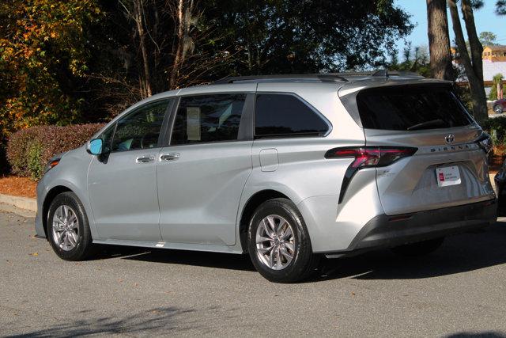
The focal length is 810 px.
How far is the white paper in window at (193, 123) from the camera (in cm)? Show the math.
Edges: (193, 107), (193, 141)
Physical size ≈ 33.3 cm
Size in the image = 141 − 107 = 34 px
Distance from the camera = focal length × physical size ÷ size in the image = 810 × 33.3 ÷ 34 = 793.3 cm
